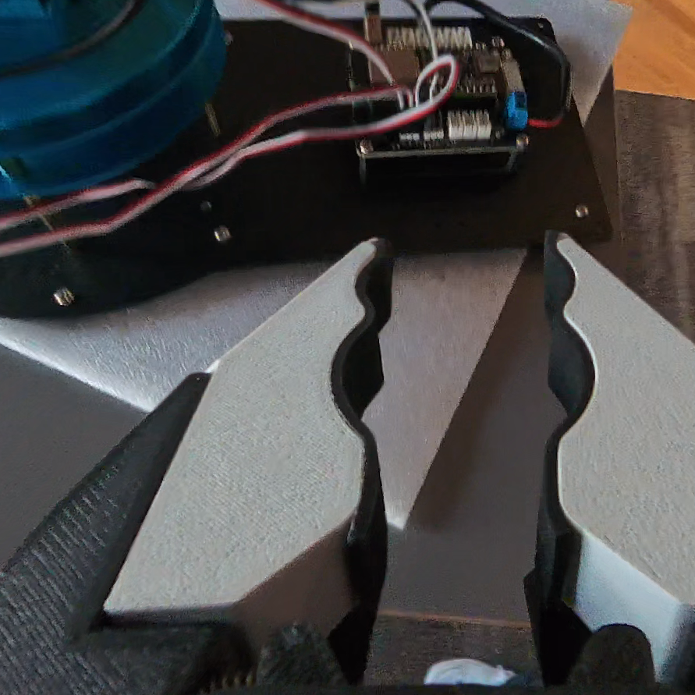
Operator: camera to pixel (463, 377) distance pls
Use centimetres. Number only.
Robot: 22.5
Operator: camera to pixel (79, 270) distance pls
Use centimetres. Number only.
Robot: 24.3
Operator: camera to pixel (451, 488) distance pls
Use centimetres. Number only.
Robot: 21.4
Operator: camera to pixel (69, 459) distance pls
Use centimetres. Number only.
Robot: 22.8
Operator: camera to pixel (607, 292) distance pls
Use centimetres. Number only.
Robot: 10.4
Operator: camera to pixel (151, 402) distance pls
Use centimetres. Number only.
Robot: 22.9
